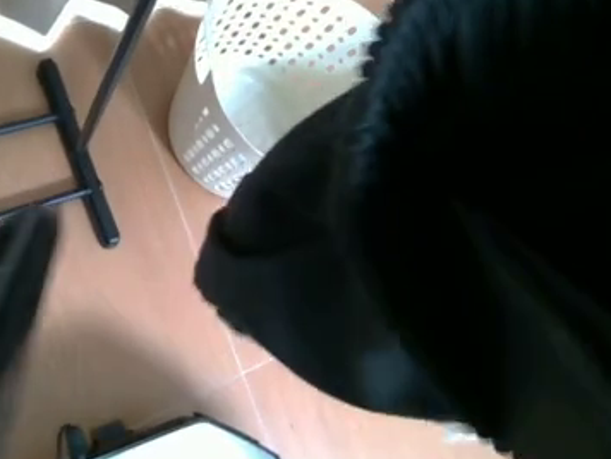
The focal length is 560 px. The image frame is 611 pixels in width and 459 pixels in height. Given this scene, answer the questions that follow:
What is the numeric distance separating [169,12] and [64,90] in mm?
338

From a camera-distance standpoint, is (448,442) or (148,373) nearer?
(148,373)

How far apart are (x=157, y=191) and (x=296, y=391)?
0.519m

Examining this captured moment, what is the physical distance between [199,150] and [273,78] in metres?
0.363

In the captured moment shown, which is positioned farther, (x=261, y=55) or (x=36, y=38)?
(x=261, y=55)

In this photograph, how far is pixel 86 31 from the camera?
3.733 feet

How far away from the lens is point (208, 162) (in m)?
1.036

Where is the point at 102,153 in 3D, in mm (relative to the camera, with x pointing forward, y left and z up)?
(1096, 414, 157)

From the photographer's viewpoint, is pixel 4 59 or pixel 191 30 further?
pixel 191 30

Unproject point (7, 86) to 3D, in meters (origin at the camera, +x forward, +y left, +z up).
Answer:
(1.023, 0.584, 0.284)

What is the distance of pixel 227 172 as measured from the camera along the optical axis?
1040 millimetres

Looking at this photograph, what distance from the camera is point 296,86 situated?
129.4 centimetres

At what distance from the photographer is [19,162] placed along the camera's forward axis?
3.287ft

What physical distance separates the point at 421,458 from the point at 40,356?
0.881 meters

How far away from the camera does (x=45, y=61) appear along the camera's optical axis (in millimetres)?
1048

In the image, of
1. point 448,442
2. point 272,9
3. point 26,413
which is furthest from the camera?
point 448,442

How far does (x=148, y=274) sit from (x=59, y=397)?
290mm

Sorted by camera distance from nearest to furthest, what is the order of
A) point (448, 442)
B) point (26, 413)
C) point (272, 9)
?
point (26, 413) < point (272, 9) < point (448, 442)

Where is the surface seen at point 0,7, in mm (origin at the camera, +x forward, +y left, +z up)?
(964, 564, 416)

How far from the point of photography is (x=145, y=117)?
45.75 inches

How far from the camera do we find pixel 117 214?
108.6 cm

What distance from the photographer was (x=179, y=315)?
110.8 cm

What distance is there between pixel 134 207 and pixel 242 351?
376mm
